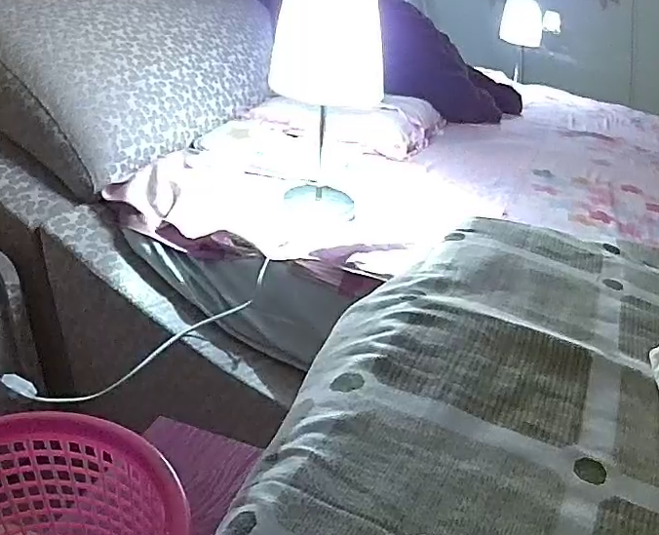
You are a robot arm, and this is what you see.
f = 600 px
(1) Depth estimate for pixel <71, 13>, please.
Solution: 41.2 inches.
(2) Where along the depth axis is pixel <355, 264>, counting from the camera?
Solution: 31.4 inches.
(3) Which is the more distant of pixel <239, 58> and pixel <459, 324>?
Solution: Pixel <239, 58>.
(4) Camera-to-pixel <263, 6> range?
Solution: 63.4 inches.
